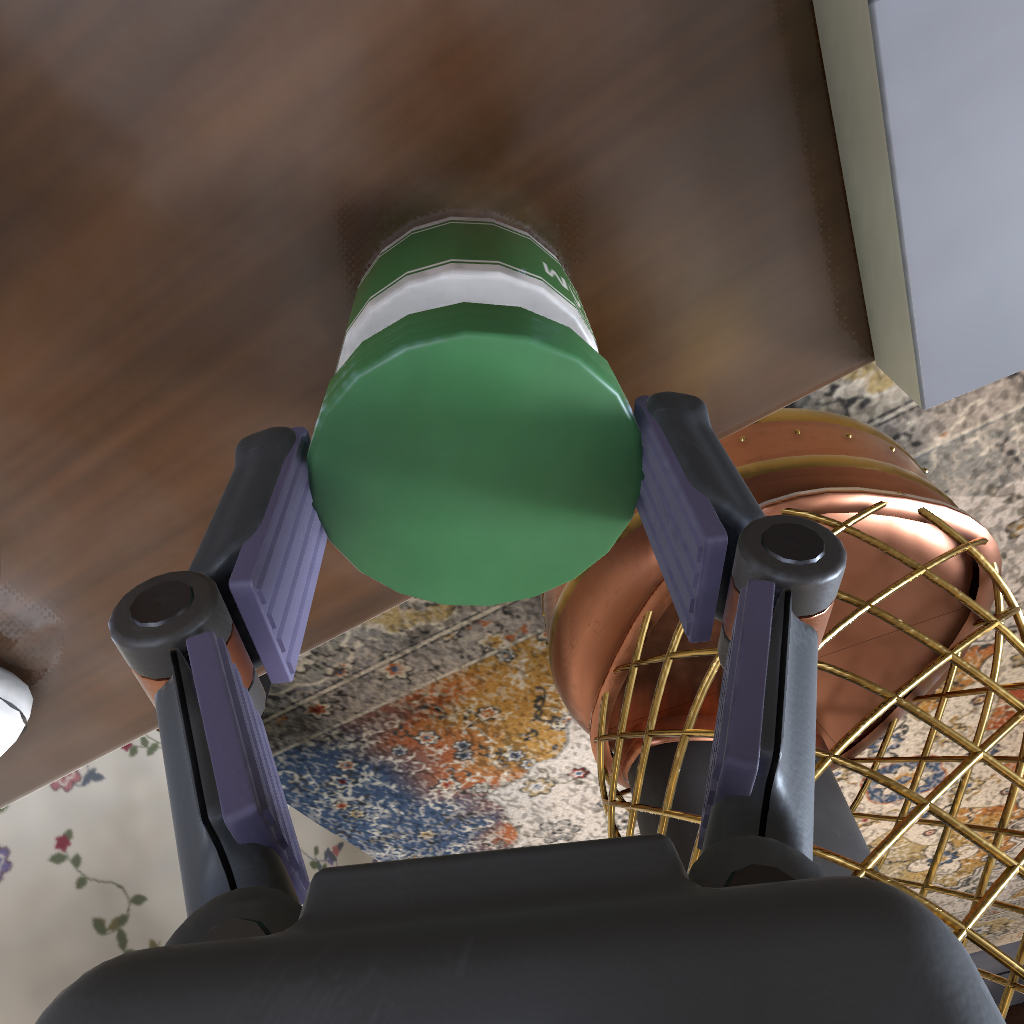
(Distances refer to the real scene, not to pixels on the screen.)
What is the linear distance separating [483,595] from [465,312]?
0.06 meters

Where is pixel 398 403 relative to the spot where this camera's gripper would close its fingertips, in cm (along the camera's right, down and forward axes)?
(-1.4, -1.5, -1.3)

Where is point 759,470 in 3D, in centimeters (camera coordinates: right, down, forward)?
(26.7, -4.5, 75.3)

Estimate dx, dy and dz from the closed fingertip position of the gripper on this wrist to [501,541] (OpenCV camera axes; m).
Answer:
(0.004, 0.010, 0.009)

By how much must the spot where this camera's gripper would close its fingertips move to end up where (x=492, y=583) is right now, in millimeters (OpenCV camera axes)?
(2, 20, 16)

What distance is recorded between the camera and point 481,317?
0.397 feet

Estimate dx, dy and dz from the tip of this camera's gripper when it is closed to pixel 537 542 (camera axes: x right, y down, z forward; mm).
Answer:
(12, 11, 9)

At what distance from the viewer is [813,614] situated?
100 millimetres

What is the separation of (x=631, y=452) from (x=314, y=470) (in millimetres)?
60

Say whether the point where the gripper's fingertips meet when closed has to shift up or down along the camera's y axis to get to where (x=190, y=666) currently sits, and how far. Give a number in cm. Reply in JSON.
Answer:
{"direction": "down", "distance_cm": 2.6}

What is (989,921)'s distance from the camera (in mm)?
2020

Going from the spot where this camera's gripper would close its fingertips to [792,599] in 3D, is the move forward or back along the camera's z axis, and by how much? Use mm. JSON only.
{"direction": "back", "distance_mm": 39}

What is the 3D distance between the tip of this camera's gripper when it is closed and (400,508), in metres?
0.02

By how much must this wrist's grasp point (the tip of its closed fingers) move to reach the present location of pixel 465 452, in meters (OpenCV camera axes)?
(-0.002, -0.007, -0.006)

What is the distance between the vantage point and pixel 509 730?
1262mm

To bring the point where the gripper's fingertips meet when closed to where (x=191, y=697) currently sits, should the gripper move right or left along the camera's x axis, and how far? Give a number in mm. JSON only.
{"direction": "left", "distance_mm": 33}

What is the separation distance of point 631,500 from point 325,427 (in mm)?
61

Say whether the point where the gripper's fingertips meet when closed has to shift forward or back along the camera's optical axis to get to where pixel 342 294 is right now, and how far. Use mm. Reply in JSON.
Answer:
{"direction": "forward", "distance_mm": 51}

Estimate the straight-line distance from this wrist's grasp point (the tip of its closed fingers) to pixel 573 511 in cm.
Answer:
2.0

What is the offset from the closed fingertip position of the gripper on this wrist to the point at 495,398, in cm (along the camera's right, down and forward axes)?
(0.4, -1.6, -1.3)
